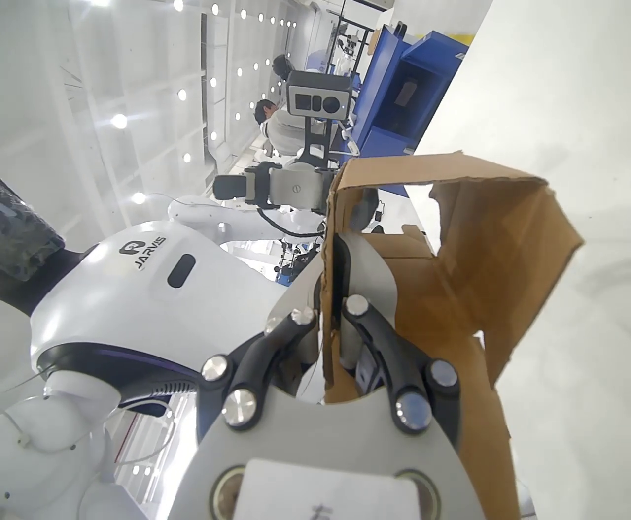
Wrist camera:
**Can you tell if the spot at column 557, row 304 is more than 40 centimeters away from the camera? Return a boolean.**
false

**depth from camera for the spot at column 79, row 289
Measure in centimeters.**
29.7

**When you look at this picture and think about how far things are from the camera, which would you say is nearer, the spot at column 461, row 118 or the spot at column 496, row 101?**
spot at column 496, row 101

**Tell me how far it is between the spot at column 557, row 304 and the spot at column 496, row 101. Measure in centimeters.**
39.6

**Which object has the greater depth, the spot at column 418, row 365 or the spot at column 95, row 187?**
spot at column 95, row 187

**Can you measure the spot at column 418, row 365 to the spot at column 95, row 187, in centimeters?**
462.9

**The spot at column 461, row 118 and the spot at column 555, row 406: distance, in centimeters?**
56.7

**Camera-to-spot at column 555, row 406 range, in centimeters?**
24.1

